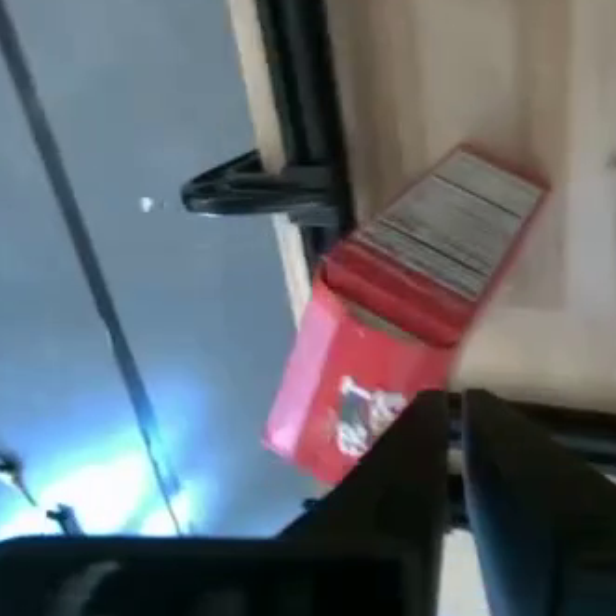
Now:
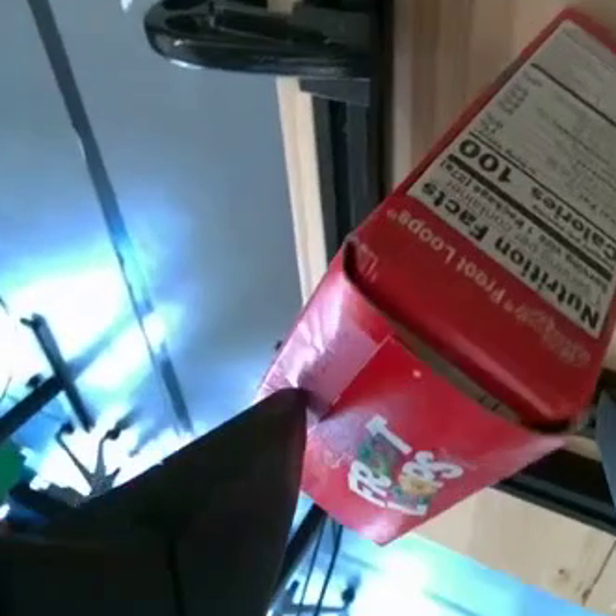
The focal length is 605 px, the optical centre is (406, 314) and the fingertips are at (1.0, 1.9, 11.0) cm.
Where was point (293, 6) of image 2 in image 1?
[281, 170]
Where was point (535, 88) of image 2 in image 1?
[436, 187]
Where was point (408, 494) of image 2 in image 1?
[376, 435]
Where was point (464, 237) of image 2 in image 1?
[389, 256]
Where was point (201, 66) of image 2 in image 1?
[221, 214]
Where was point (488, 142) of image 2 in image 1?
[404, 214]
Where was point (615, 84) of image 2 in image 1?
[495, 183]
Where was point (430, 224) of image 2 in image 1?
[368, 250]
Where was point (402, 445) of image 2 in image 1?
[365, 393]
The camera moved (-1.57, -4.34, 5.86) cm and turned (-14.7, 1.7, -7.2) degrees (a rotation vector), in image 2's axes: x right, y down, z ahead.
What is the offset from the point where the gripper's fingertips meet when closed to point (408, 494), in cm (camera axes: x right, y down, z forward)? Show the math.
Match in image 1: (376, 435)
Lens distortion: small
Corrected for the turn = (376, 435) rotated by (14.7, -1.7, 7.2) degrees = (354, 273)
Parallax in y = 273 - 494 = -221 px
Pixels from centre = 273 - 314 = -41 px
Depth = (focal length * move down - pixels from centre * move ahead) / parallax = (605 * (-4.34) - (-41) * 5.86) / (-221) = (-2625.7 - (-240.26)) / (-221) = -2385.44 / (-221) = 10.8 cm
Right of the camera = (x - centre x) * depth / focal length = (408 - 406) * 10.8 / 605 = 0.0 cm
Down from the camera = (y - centre y) * depth / focal length = (494 - 314) * 10.8 / 605 = 3.2 cm
Offset = (right, down, depth) - fingertips = (0.0, 3.2, 10.8) - (1.0, 1.9, 11.0) = (-1.0, 1.3, -0.2) cm
Is that point where the fingertips would close? maybe
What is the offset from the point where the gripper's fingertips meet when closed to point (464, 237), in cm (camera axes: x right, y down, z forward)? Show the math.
Match in image 1: (389, 256)
Lens distortion: small
Corrected for the turn = (389, 256) rotated by (14.7, -1.7, 7.2) degrees = (387, 89)
Parallax in y = 89 - 237 = -148 px
Pixels from centre = 89 - 314 = -225 px
Depth = (focal length * move down - pixels from centre * move ahead) / parallax = (605 * (-4.34) - (-225) * 5.86) / (-148) = (-2625.7 - (-1318.5)) / (-148) = -1307.2 / (-148) = 8.8 cm
Right of the camera = (x - centre x) * depth / focal length = (464 - 406) * 8.8 / 605 = 0.8 cm
Down from the camera = (y - centre y) * depth / focal length = (237 - 314) * 8.8 / 605 = -1.1 cm
Offset = (right, down, depth) - fingertips = (0.8, -1.1, 8.8) - (1.0, 1.9, 11.0) = (-0.2, -3.0, -2.2) cm
Is that point where the fingertips would close? no
